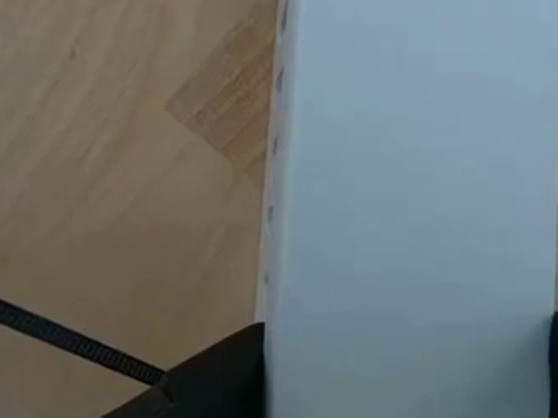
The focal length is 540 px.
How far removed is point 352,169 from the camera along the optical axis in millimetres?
89

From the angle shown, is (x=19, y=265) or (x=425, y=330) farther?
(x=19, y=265)

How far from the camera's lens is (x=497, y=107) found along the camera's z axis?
9.1 cm

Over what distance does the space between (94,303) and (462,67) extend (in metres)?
0.09

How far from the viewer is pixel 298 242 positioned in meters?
0.09

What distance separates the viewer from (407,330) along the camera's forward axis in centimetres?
8.5

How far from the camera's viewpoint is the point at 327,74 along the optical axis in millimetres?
92

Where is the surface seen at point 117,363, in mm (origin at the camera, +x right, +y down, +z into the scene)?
(-33, 32, 116)

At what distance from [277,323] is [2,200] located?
63mm

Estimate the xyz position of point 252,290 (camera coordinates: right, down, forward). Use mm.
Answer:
(-6, 18, 122)

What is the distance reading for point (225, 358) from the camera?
0.275ft

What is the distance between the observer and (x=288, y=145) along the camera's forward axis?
90mm

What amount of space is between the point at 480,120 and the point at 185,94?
0.210 ft

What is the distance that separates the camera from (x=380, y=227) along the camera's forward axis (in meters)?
0.09

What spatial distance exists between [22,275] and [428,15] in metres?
0.09

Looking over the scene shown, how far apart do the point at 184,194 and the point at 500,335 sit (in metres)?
0.07

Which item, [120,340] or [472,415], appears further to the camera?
[120,340]

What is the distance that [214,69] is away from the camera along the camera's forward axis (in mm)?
124

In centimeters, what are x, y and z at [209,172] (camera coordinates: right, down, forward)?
(-1.5, -0.8, 12.2)

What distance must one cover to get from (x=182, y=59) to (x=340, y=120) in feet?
0.16

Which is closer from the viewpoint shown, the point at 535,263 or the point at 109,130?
the point at 535,263
